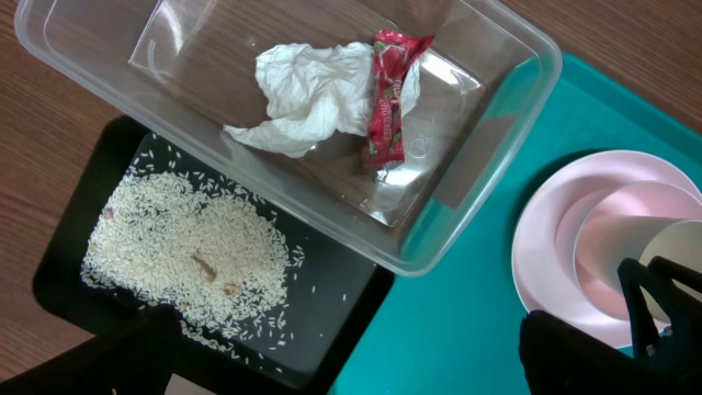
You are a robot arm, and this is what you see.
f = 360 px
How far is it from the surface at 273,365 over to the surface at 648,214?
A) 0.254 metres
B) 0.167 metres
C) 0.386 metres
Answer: C
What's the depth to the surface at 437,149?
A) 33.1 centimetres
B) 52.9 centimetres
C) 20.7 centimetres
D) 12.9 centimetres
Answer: A
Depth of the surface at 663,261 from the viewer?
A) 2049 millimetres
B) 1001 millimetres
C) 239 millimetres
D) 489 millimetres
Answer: C
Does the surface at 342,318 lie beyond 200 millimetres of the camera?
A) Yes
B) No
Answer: A
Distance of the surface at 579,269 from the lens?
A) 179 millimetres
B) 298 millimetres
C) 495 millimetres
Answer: B
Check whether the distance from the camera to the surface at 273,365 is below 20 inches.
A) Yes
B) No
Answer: A
